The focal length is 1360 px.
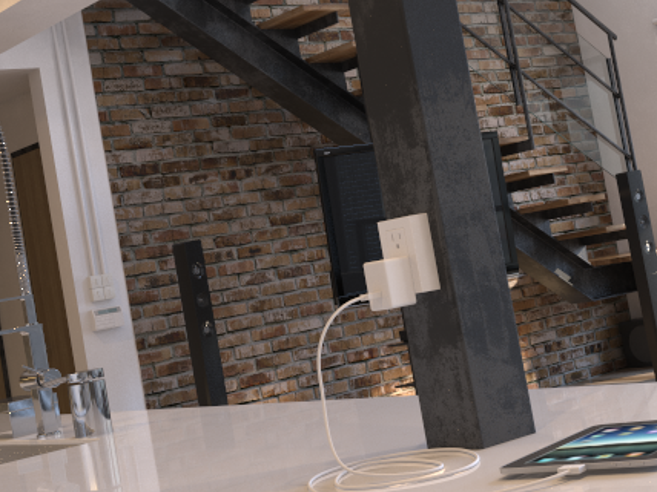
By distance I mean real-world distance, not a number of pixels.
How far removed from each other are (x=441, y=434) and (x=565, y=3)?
7.61 m

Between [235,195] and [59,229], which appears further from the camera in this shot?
[235,195]

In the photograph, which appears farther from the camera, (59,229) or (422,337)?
(59,229)

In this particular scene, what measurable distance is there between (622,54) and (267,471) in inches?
289

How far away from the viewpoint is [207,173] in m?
7.06

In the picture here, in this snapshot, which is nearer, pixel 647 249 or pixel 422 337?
pixel 422 337

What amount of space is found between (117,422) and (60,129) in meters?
3.80

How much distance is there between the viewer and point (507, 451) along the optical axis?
5.30 ft

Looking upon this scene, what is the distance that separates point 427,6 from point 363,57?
11 centimetres

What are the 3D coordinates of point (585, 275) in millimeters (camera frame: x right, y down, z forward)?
(1516, 170, 8045)

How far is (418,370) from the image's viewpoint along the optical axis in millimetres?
1734

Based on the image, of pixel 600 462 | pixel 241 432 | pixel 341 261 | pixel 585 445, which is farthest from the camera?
pixel 341 261

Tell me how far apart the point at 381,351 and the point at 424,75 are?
236 inches

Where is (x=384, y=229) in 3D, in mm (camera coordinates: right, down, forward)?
(70, -22, 1704)

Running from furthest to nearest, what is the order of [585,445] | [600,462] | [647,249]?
[647,249] → [585,445] → [600,462]

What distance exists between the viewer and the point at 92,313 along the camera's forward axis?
6.53 meters

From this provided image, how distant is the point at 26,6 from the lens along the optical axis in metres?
5.50

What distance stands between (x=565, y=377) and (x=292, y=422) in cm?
636

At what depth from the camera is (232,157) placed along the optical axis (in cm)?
717

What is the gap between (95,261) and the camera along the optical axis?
260 inches

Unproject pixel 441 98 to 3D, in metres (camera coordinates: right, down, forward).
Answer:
(0.14, -0.18, 1.70)

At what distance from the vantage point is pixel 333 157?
635 centimetres

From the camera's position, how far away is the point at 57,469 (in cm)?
226
